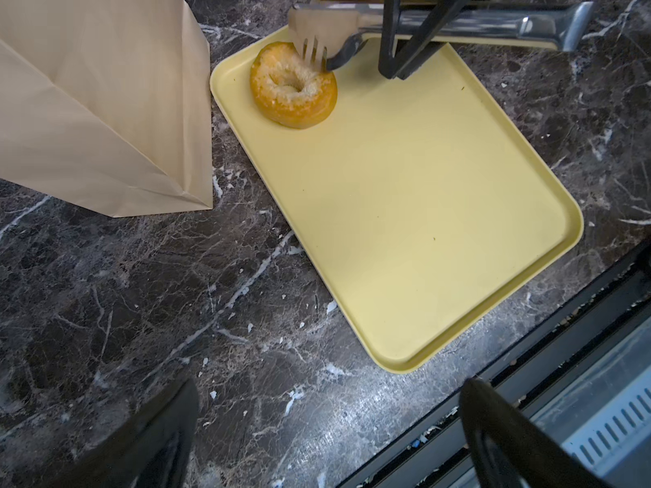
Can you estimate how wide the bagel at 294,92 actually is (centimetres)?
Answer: Looks like 9.9 centimetres.
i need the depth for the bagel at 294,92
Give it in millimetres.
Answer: The camera is 308 millimetres from the bagel at 294,92.
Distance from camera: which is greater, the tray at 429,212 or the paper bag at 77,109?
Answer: The tray is deeper.
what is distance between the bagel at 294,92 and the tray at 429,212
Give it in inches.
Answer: approx 7.8 inches
